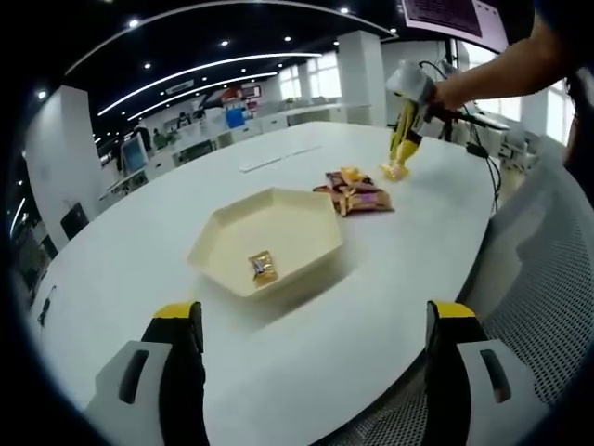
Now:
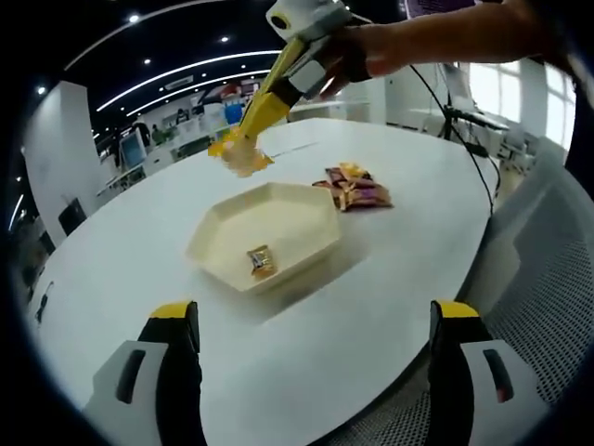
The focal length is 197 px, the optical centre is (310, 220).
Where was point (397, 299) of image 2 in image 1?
[397, 304]
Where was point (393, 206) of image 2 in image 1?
[393, 210]
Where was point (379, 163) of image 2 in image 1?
[379, 166]
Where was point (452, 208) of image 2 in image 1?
[453, 211]
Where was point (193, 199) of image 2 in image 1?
[195, 204]
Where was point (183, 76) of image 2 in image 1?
[183, 80]
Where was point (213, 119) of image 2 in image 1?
[215, 123]
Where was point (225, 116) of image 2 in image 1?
[227, 120]
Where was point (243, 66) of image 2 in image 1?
[243, 70]
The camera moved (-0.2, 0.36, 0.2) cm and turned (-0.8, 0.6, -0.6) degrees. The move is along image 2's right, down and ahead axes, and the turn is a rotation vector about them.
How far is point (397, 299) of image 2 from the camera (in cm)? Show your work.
In image 1: (397, 304)
Lens distortion: too large to triangulate
Estimated depth ≈ 17.2 cm
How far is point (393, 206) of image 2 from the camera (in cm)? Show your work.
In image 1: (393, 210)
Lens distortion: small
With the camera's turn undone = (393, 210) rotated by (0.8, -0.6, 0.6) degrees = (391, 208)
Shift in x = 391 - 393 = -2 px, too small to triangulate
Estimated depth ≈ 30.1 cm
